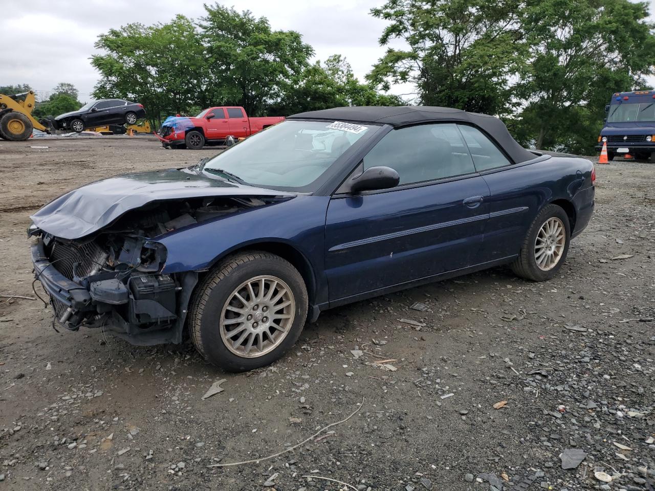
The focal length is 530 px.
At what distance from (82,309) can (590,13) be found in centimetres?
3615

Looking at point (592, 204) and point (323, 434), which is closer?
point (323, 434)

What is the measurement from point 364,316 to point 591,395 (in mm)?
1686

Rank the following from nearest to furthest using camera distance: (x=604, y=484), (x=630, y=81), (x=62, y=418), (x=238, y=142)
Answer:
1. (x=604, y=484)
2. (x=62, y=418)
3. (x=238, y=142)
4. (x=630, y=81)

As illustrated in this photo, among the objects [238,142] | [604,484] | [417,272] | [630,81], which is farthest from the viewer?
[630,81]

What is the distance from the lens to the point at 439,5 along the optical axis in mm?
32094

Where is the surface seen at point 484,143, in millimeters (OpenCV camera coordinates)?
(1332, -860, 4473)

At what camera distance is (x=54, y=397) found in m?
2.99

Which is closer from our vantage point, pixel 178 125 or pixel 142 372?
pixel 142 372

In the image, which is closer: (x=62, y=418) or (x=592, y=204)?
(x=62, y=418)

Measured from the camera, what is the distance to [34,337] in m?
3.73

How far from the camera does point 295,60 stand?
39.2 meters

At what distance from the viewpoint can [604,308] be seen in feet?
14.3

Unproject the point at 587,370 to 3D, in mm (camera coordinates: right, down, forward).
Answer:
(1638, 786, 3332)

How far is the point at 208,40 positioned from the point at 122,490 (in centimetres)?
4229

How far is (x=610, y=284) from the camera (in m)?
4.95

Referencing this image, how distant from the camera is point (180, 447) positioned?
257 cm

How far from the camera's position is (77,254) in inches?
132

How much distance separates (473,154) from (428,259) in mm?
1022

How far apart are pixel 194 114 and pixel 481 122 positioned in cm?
3695

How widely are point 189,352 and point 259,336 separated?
594 mm

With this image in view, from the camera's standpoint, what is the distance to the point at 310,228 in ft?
10.9

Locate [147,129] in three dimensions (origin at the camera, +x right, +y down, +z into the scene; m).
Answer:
(-12.41, -7.97, 36.34)
